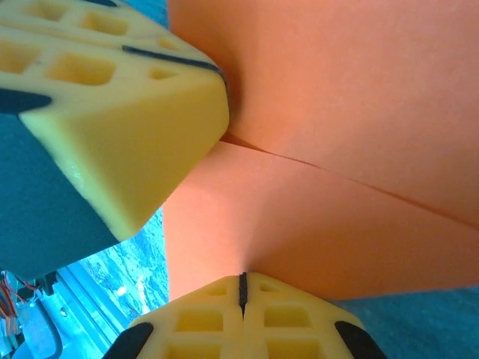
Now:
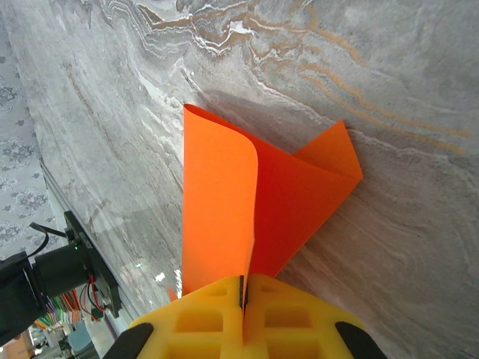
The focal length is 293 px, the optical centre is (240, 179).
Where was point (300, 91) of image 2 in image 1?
out of view
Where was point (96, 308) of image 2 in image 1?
[26, 289]
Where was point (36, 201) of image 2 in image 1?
out of view
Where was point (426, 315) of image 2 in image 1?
out of view
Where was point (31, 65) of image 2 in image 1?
out of view
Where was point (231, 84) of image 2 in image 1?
out of view
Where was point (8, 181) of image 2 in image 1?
out of view
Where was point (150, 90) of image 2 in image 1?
out of view
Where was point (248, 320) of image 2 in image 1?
on the gripper
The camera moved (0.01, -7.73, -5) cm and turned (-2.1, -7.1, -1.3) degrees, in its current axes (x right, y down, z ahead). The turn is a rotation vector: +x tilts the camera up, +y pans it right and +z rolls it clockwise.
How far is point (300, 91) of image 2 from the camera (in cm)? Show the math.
In image 1: out of view, so can't triangulate
Depth by eye ≈ 8.3 cm
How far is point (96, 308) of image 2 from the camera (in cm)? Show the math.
In image 1: (26, 289)
Lens distortion: small
Without the rotation = (26, 289) rotated by (2.1, 7.1, 1.3) degrees = (77, 265)
Disparity in y = 265 − 308 = -43 px
Pixels from centre = 265 − 179 = 86 px
Depth = (focal length × move down − pixels from centre × move ahead) ÷ disparity = (293 × (-7.73) − 86 × (-5)) ÷ (-43) = (-2264.89 − (-430)) ÷ (-43) = -1834.89 ÷ (-43) = 42.7 cm
